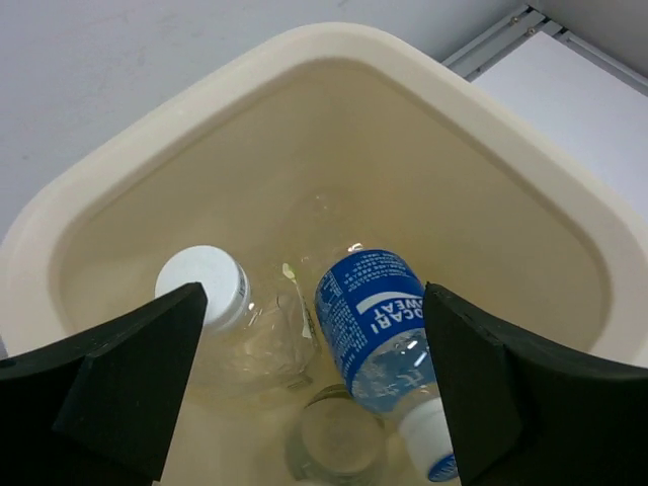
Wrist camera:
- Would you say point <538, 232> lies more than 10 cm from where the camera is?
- Yes.
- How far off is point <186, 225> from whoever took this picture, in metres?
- Around 0.211 m.
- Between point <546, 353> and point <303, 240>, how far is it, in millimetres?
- Around 232 mm.
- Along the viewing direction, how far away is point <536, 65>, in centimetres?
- Around 52.5 cm.
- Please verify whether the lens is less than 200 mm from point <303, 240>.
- No.
